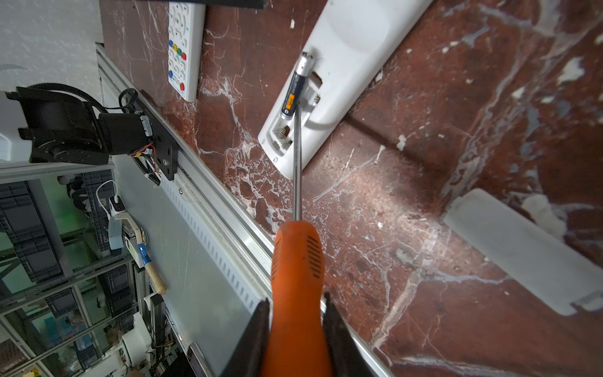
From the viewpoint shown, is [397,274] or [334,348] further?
[397,274]

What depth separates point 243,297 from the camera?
0.300m

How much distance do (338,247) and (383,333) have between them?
7.2 centimetres

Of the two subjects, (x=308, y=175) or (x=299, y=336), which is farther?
(x=308, y=175)

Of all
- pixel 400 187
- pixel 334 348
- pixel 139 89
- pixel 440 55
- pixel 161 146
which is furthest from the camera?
pixel 139 89

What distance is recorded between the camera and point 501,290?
117 mm

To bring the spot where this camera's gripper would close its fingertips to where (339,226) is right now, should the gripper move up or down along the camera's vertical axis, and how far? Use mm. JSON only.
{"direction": "up", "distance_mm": 22}

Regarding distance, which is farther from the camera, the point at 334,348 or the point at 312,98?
the point at 312,98

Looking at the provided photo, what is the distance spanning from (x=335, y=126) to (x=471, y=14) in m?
0.082

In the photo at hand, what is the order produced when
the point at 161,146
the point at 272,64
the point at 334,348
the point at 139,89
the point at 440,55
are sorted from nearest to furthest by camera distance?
the point at 334,348 → the point at 440,55 → the point at 272,64 → the point at 161,146 → the point at 139,89

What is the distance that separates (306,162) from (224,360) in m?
0.420

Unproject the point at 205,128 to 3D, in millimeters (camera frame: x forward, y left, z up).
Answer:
(273, 114, 74)

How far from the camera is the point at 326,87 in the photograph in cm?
13.5

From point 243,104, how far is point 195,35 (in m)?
0.088

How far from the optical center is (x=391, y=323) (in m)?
0.164

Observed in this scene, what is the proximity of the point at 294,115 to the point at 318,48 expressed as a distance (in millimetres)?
40

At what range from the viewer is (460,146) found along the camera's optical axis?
0.114 m

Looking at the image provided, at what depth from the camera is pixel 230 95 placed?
0.228 m

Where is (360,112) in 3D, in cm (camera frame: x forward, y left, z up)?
(14.4, -4.5, 5.0)

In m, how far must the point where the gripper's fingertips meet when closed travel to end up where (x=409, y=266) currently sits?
0.095

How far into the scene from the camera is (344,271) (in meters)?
0.182

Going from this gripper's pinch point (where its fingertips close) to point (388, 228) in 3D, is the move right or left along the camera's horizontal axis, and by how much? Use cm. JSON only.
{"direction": "right", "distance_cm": 6.8}

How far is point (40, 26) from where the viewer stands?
43.7cm

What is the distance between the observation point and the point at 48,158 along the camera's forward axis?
28.0cm

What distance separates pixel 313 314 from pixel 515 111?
0.125m

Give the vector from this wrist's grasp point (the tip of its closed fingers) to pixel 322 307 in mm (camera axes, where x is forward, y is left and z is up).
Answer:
(106, -28, -53)

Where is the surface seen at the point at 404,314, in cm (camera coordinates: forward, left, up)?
(15.6, -8.1, -8.5)
